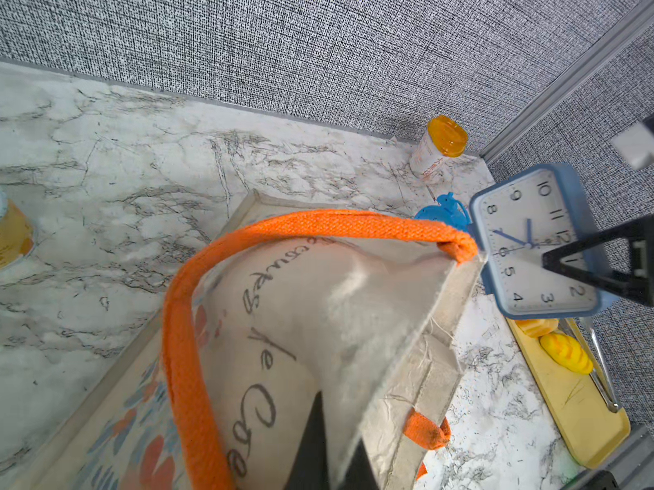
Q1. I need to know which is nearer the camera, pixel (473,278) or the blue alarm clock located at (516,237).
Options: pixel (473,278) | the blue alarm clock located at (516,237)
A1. pixel (473,278)

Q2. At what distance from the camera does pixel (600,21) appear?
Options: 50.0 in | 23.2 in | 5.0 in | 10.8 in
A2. 23.2 in

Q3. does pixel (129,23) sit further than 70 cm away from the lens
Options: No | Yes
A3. No

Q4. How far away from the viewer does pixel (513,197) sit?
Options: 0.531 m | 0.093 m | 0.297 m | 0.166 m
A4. 0.297 m

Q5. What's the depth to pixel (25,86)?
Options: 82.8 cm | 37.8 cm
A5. 37.8 cm

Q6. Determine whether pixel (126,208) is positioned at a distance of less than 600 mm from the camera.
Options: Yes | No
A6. Yes

